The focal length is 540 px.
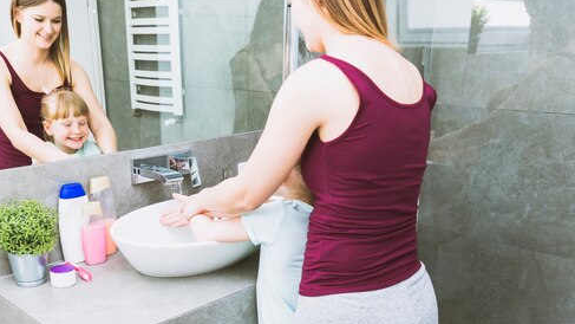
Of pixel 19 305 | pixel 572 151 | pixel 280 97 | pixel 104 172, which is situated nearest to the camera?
pixel 280 97

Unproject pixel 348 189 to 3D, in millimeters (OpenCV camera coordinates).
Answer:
(124, 56, 1075)

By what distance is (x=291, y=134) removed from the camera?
107 centimetres

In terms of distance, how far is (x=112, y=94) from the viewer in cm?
157

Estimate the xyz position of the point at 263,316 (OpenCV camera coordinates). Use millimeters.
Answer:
(-58, 384, 1337)

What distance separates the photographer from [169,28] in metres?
1.73

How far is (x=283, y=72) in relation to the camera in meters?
2.13

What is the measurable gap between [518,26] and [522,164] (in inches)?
20.7

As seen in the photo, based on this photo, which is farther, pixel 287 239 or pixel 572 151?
pixel 572 151

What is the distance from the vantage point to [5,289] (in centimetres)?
135

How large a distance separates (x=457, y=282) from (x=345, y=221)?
4.70ft

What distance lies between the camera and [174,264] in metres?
1.32

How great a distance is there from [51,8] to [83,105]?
26 centimetres

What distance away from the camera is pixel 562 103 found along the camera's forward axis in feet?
6.26

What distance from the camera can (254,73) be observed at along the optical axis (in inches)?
82.1

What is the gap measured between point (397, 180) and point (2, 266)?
1.03 metres

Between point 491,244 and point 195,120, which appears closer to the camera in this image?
point 195,120

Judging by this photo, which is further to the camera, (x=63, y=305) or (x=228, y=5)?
(x=228, y=5)

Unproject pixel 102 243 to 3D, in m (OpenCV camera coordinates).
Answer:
(-0.51, 0.22, 1.50)

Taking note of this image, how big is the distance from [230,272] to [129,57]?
0.70m

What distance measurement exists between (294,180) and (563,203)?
122 cm

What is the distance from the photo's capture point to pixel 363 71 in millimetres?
1039

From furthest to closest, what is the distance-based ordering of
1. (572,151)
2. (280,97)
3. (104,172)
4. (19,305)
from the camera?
(572,151) → (104,172) → (19,305) → (280,97)
